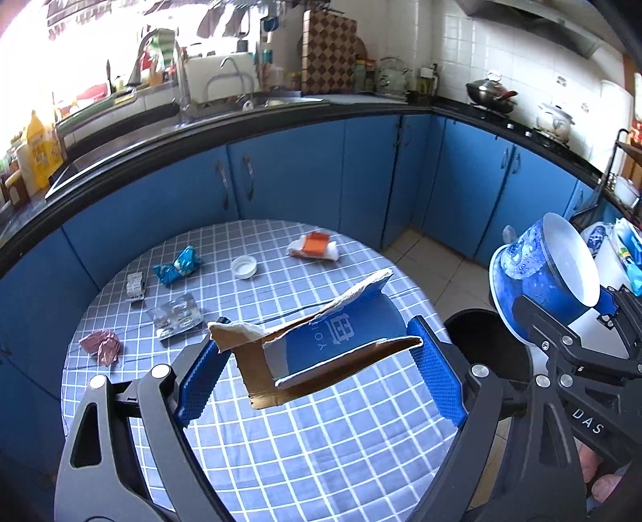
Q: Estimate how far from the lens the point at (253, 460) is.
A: About 0.175m.
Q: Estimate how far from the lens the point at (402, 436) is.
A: About 0.194m.
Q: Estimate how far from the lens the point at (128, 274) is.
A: About 0.349m.
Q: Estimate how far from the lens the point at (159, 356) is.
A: About 0.249m.
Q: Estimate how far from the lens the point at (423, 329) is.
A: About 0.097m.
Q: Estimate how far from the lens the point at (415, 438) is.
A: About 0.191m.
